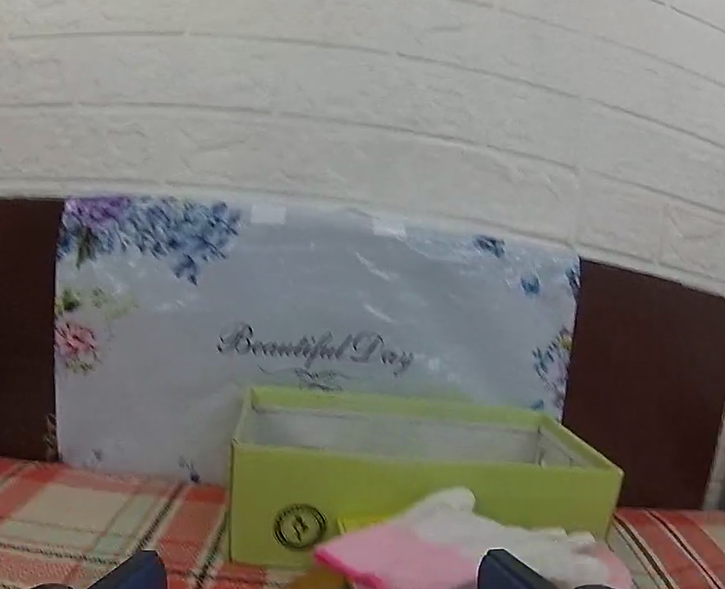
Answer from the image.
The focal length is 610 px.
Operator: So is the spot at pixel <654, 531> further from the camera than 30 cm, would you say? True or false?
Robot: true
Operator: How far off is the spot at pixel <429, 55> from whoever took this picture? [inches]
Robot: about 21.9 in
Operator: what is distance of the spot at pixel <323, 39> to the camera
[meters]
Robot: about 0.546 m
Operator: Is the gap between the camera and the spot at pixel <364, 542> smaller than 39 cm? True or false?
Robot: true
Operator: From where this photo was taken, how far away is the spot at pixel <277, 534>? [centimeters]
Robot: about 37.2 cm
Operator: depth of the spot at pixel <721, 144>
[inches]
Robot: about 23.2 in
